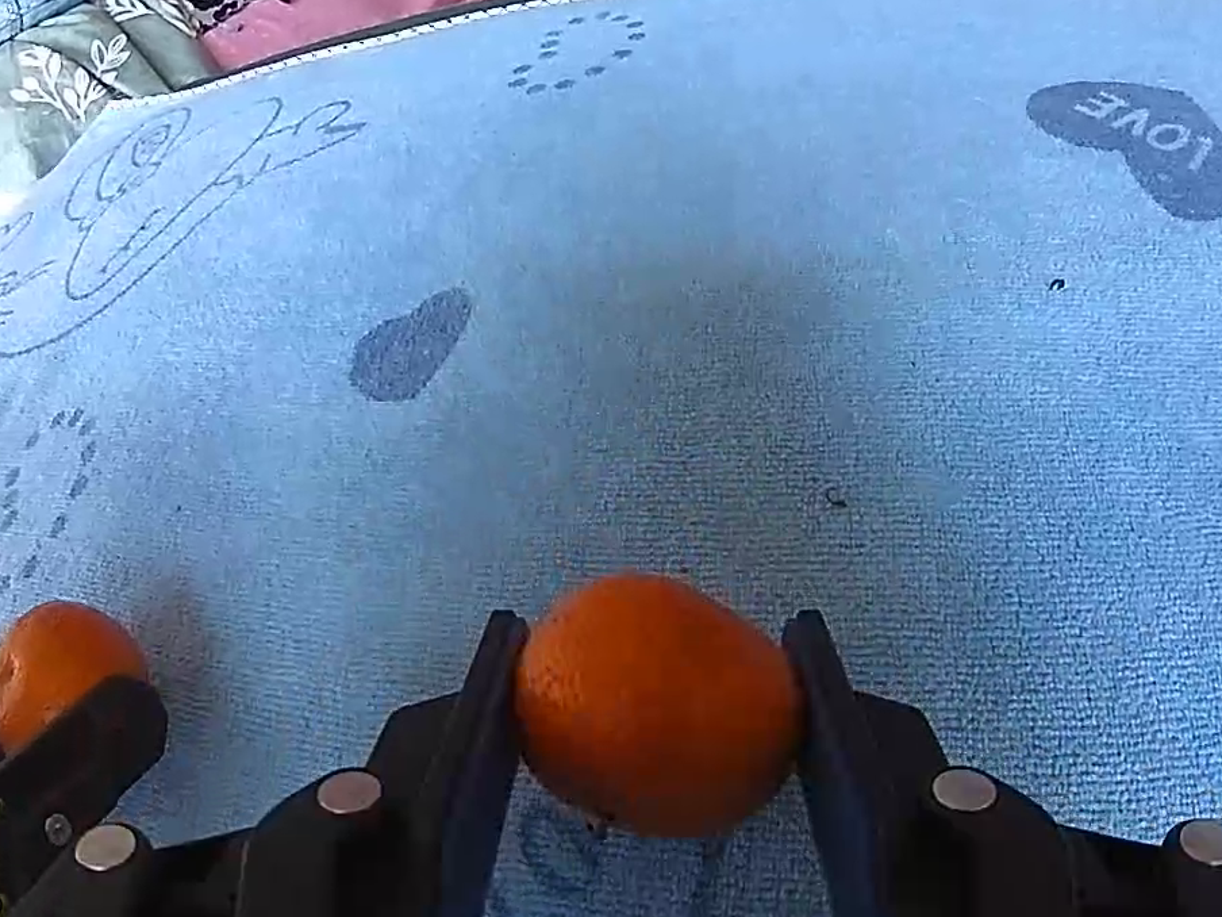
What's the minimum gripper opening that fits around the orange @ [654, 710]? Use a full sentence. The real-world width of the orange @ [654, 710] is close to 3.6 cm.
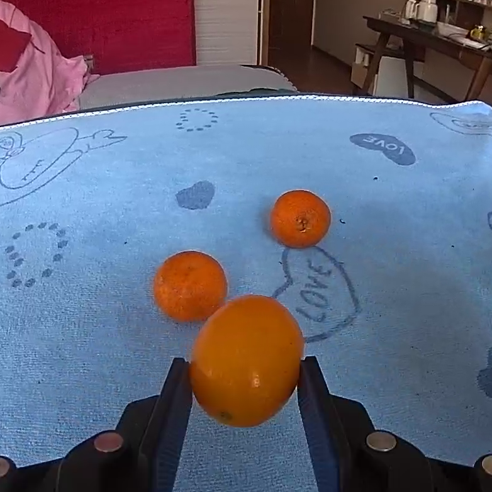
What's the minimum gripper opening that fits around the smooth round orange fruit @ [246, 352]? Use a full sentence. The real-world width of the smooth round orange fruit @ [246, 352] is close to 3.3 cm.
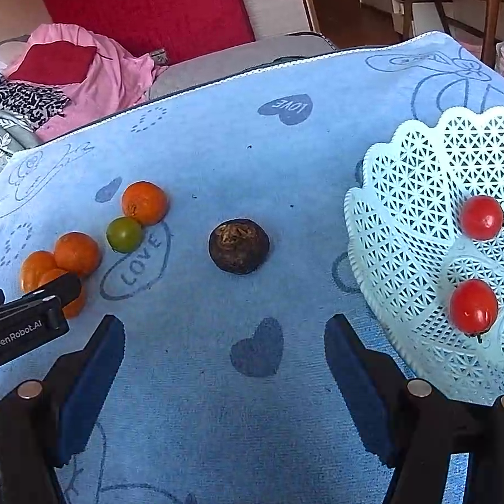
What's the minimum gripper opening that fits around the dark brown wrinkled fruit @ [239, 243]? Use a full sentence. The real-world width of the dark brown wrinkled fruit @ [239, 243] is close to 3.9 cm.
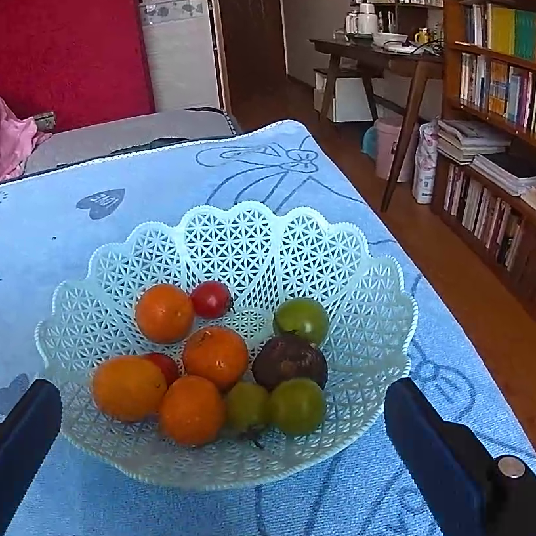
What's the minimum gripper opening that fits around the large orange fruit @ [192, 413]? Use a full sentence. The real-world width of the large orange fruit @ [192, 413] is close to 3.3 cm.
